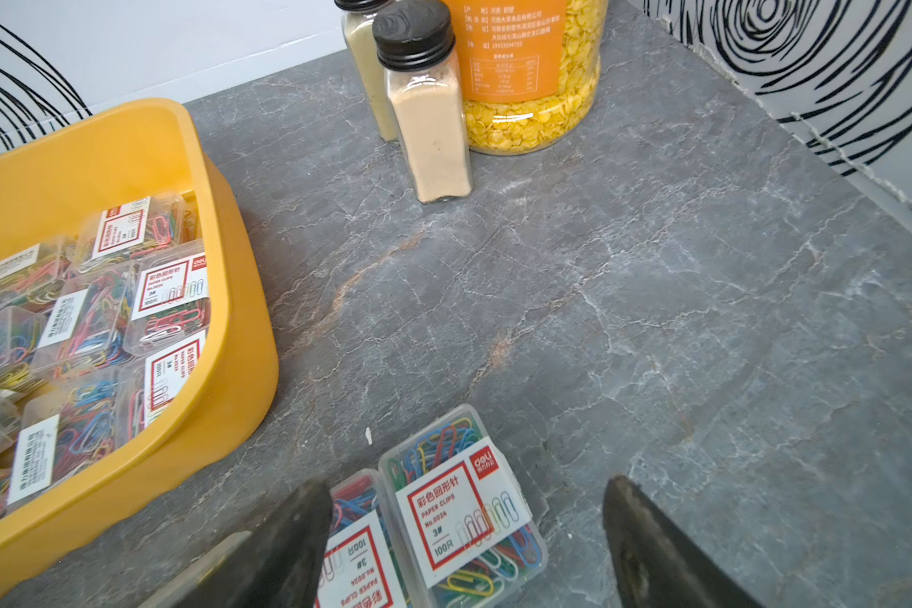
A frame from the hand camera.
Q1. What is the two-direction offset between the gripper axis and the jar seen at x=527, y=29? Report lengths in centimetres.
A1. Right: 3 cm, up: 13 cm.

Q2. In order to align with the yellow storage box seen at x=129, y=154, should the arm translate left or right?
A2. Left.

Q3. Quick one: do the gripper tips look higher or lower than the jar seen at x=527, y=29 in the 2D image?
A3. Lower.

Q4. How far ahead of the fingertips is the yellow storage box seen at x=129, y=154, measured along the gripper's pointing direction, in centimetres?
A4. About 20 cm.

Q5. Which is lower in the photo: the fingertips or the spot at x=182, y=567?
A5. The spot at x=182, y=567.

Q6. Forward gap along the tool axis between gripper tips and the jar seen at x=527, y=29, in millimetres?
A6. About 177 mm.

